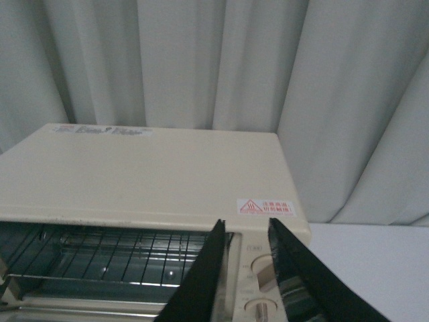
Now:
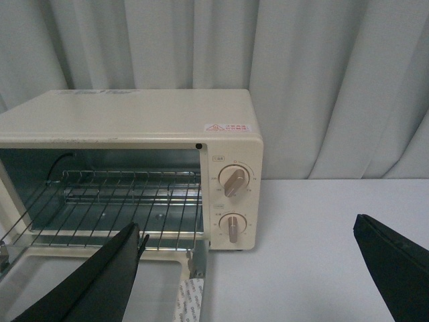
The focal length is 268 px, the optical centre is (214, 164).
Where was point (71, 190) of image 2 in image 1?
[68, 237]
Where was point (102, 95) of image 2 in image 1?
[108, 135]
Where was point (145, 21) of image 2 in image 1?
[164, 53]
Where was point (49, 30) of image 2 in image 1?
[48, 56]
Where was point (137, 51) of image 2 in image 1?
[151, 85]
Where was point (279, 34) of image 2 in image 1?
[321, 77]
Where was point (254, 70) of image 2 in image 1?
[287, 113]
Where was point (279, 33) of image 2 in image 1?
[321, 76]
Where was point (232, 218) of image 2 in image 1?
[261, 305]
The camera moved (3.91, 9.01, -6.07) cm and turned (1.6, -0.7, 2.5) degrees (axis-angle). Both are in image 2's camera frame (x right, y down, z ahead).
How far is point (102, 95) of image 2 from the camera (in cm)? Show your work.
Same point in image 1: (108, 135)
Lens distortion: small
With the camera's turn undone = (108, 135) rotated by (-1.6, 0.7, -2.5) degrees = (111, 147)
Disparity in y = 147 - 95 = 52 px
Pixels from centre = 147 - 164 = -17 px
Depth = (focal length · move down - pixels from centre · move ahead) / disparity = (268 · 9.01 - (-17) · (-6.07)) / 52 = (2414.68 - 103.19) / 52 = 2311.49 / 52 = 44.5 cm
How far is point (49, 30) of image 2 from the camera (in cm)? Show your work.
Same point in image 1: (48, 56)
Lens distortion: small
With the camera's turn undone = (48, 56) rotated by (-1.6, 0.7, -2.5) degrees = (50, 72)
Disparity in y = 72 - 30 = 42 px
Pixels from centre = 72 - 164 = -92 px
Depth = (focal length · move down - pixels from centre · move ahead) / disparity = (268 · 9.01 - (-92) · (-6.07)) / 42 = (2414.68 - 558.44) / 42 = 1856.24 / 42 = 44.2 cm
